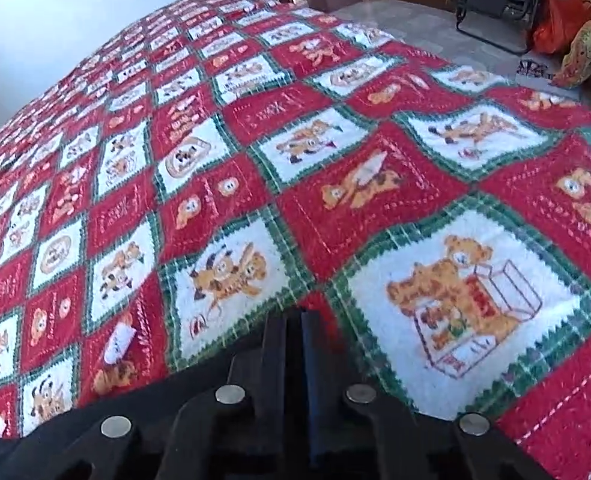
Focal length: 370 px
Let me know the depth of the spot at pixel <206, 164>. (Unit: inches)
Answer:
13.0
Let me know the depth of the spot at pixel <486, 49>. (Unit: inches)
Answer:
57.5
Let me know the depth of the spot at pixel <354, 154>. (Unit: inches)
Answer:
9.5
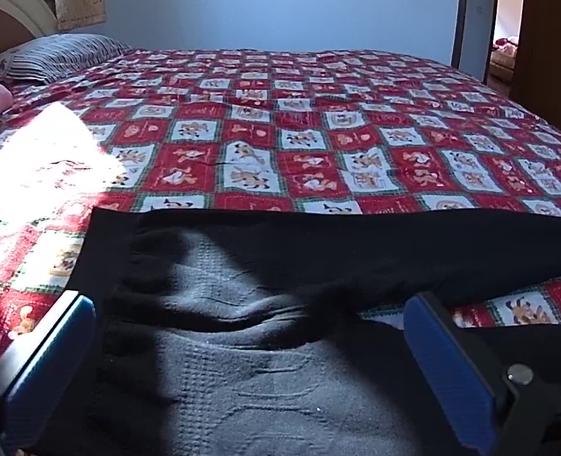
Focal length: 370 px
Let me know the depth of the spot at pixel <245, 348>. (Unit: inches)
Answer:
10.7
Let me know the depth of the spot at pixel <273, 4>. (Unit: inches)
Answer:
80.7
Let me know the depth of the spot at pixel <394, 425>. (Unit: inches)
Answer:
9.0
